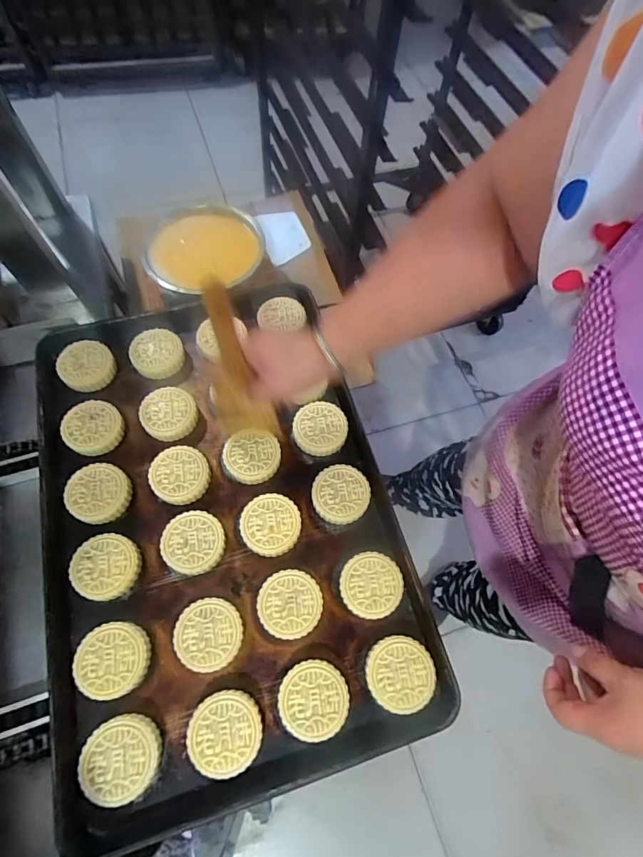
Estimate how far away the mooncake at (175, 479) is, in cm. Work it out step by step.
Edges: (147, 475), (211, 475)
Physical size ≈ 8.1 cm
Apparent size = 211 − 147 = 64 px
Focal length ≈ 420 px
Depth = focal length × physical size / apparent size = 420 × 8.1 / 64 = 53.2 cm
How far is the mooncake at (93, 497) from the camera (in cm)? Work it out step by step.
Edges: (63, 493), (133, 493)
Physical size ≈ 8.5 cm
Apparent size = 133 − 63 = 70 px
Depth = focal length × physical size / apparent size = 420 × 8.5 / 70 = 51.0 cm
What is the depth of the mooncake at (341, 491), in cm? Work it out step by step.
Edges: (342, 464), (342, 525)
Physical size ≈ 7.7 cm
Apparent size = 525 − 464 = 61 px
Depth = focal length × physical size / apparent size = 420 × 7.7 / 61 = 53.0 cm
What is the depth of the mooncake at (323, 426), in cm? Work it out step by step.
Edges: (321, 400), (321, 457)
Physical size ≈ 7.5 cm
Apparent size = 457 − 400 = 57 px
Depth = focal length × physical size / apparent size = 420 × 7.5 / 57 = 55.3 cm
